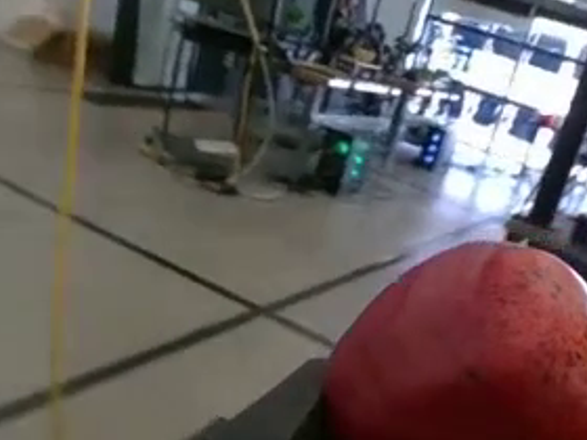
How far is the spot at (51, 198) from where the picture was taken?

3.71 metres

How far is the spot at (22, 256) from where the picture was taken?

3.02 metres

How far is the spot at (53, 365) from where the picture was taken?

2.14 metres

How far is the spot at (145, 130) from where the picture was taken?

5.64 metres

How far is the spot at (36, 166) from where the picture was taken?

4.14 metres

